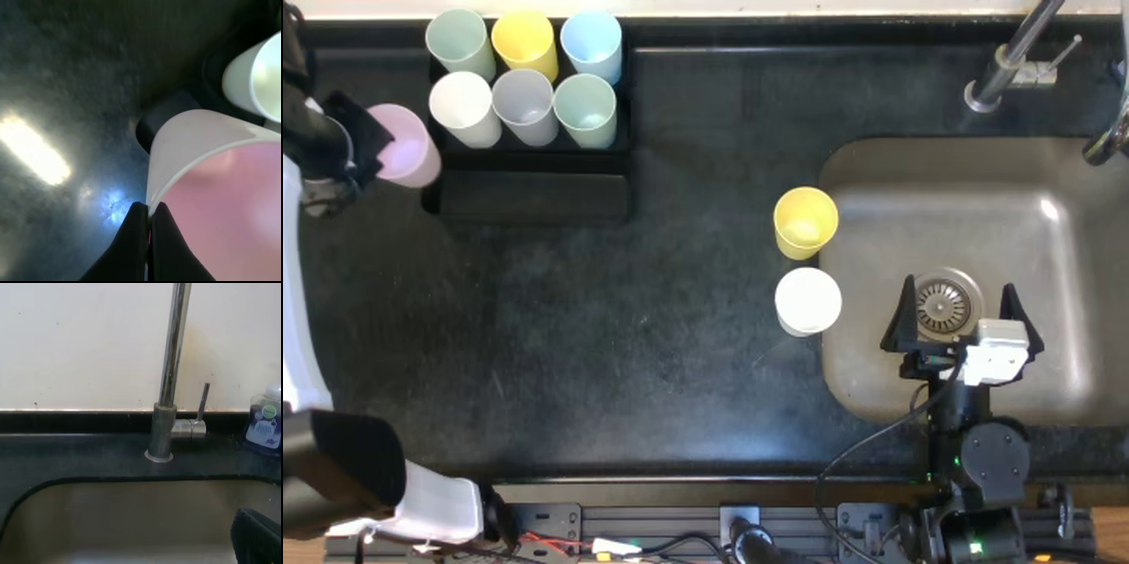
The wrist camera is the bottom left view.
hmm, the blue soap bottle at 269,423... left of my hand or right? Right for the blue soap bottle at 269,423.
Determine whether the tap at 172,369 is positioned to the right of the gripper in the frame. yes
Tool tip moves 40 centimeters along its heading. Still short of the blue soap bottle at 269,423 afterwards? no
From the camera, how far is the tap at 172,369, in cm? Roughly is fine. It's 33 centimeters away.
